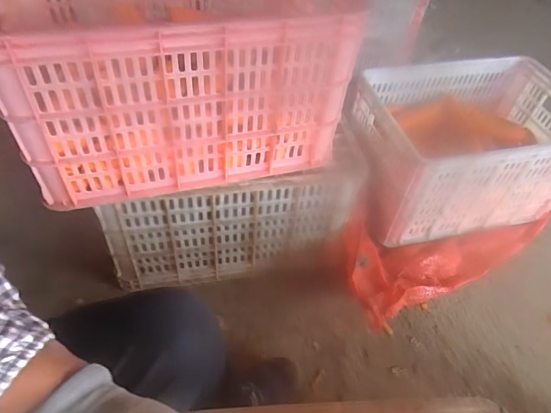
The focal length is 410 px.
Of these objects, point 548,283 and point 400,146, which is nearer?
point 400,146

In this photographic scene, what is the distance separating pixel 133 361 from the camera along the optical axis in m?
0.366

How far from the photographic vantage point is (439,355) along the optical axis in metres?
0.819

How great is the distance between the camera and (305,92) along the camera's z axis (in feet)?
1.986

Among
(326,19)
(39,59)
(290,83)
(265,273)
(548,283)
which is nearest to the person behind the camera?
(39,59)

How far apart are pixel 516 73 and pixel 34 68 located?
3.530 ft

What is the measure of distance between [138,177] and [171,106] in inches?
5.50

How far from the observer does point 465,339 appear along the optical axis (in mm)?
860

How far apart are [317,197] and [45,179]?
0.447 metres

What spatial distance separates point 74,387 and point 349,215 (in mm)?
609

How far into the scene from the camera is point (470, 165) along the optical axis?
2.657ft

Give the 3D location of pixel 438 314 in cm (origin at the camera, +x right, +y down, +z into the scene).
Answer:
(34.5, 22.9, 86.9)

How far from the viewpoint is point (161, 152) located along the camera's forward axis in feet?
1.974

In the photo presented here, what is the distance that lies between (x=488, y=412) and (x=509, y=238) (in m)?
0.579

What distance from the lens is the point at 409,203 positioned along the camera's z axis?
866mm

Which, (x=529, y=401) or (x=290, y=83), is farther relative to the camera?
(x=529, y=401)

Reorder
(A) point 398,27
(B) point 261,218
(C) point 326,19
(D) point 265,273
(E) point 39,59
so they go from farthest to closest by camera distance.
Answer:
(A) point 398,27 → (D) point 265,273 → (B) point 261,218 → (C) point 326,19 → (E) point 39,59

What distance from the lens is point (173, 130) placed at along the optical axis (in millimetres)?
588

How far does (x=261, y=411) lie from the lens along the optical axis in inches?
19.13

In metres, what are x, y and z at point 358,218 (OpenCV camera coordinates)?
(0.166, 0.025, 0.827)

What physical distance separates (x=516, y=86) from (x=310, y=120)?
2.453 feet

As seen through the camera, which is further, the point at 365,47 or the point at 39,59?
the point at 365,47

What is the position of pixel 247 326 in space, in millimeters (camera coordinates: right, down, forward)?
(-55, 242, 827)
